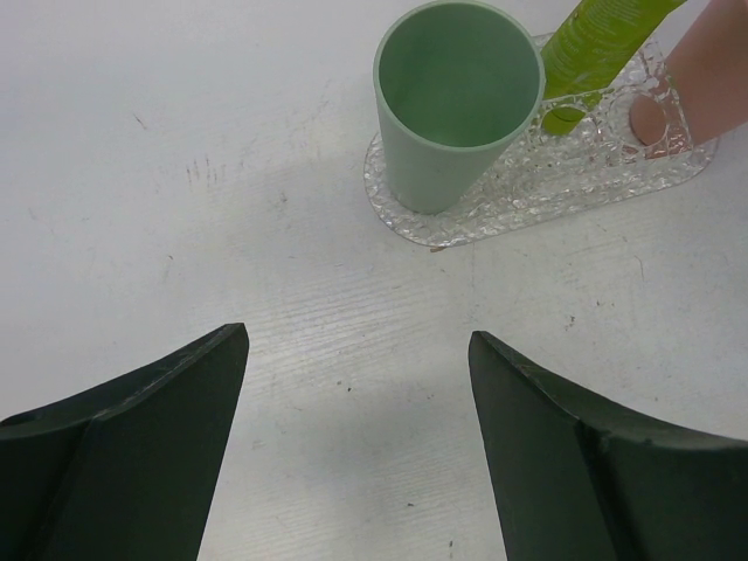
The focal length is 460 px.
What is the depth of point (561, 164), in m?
0.362
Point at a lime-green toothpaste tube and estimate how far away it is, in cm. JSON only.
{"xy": [603, 32], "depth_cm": 25.0}
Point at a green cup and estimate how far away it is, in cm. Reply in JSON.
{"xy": [458, 69], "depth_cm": 27.9}
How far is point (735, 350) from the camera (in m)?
0.342
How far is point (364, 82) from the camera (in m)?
0.373
